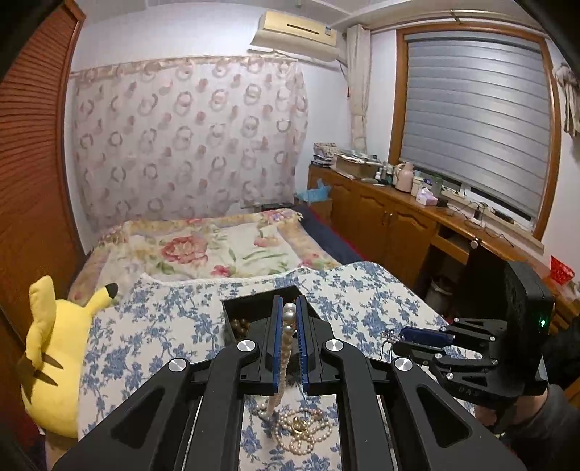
(1) Depth of the spot at pixel column 200, row 72 from the viewer? No need to be exact.
Solution: ~5 ft
(2) Which has the lower depth value, the spot at pixel column 442, row 355 or the spot at pixel column 329, row 224?
Solution: The spot at pixel column 442, row 355
(3) Please determine whether the spot at pixel column 333, row 398 is closer to the camera than the spot at pixel column 215, row 152. Answer yes or no.
Solution: Yes
(4) What depth would a depth sensor at the camera report for the spot at pixel column 111, row 208? No need to be exact.
Solution: ~5 ft
(5) Give me the range from the camera to the spot at pixel column 269, row 183. No need to be exact.
Solution: ~7 ft
